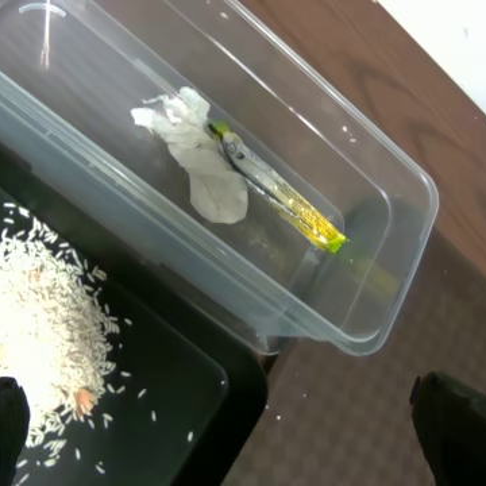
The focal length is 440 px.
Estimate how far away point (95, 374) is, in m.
0.276
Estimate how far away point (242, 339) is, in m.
0.313
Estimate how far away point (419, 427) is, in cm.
9.4
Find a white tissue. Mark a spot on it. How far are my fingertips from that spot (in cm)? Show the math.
Where the fingertips would meet: at (211, 399), depth ≈ 9.5 cm
White tissue: at (176, 120), depth ≈ 30.0 cm
Ahead = object depth - fingertip depth = 30.0 - 9.5 = 20.5 cm
Right of the fingertips ≈ -2.6 cm
Down from the fingertips ≈ -11.8 cm
Total distance = sqrt(ahead^2 + right^2 + down^2) = sqrt(20.5^2 + (-2.6)^2 + (-11.8)^2) = 23.8 cm
